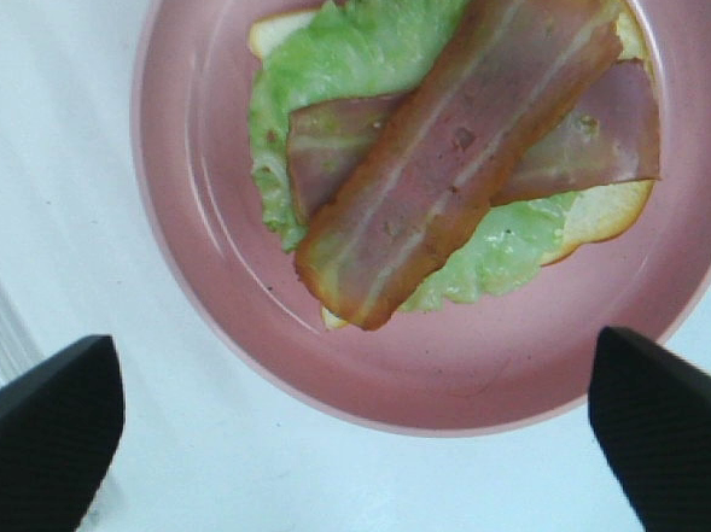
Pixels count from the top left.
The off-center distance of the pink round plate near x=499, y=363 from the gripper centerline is 0.06 metres to the right.
